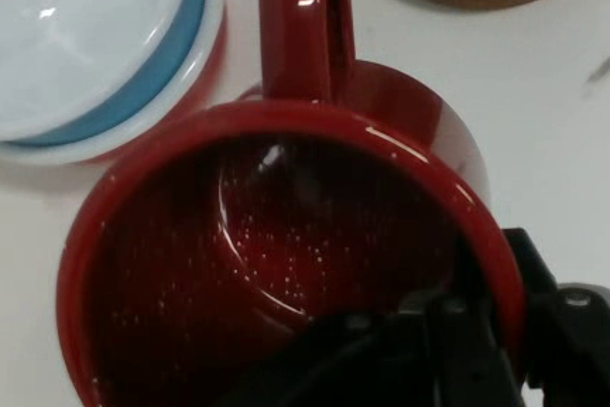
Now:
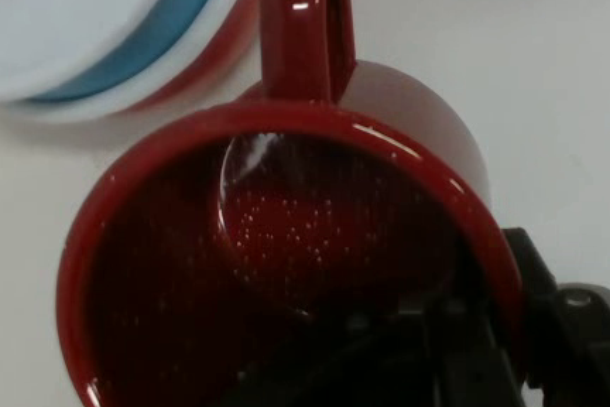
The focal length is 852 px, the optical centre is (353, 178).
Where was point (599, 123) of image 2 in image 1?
hidden
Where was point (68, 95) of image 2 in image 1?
[42, 142]
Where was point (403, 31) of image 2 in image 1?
hidden
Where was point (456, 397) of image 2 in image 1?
on the gripper
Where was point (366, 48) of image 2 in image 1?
hidden
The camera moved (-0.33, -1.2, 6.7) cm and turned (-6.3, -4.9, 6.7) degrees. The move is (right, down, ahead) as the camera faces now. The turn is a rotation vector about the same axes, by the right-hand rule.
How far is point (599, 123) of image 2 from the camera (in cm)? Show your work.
In image 1: hidden, so can't triangulate
Depth by eye ≈ 30.1 cm
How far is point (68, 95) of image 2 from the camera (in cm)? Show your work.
In image 1: (42, 142)
Lens distortion: small
Corrected for the turn = (42, 142) rotated by (6.3, 4.9, -6.7) degrees = (113, 82)
Parallax in x = 113 - 68 = 45 px
Pixels from centre = 113 - 353 = -240 px
Depth = (focal length · move right - pixels from centre · move ahead) / parallax = (852 · (-0.33) - (-240) · 6.7) / 45 = (-281.16 - (-1608)) / 45 = 1326.84 / 45 = 29.5 cm
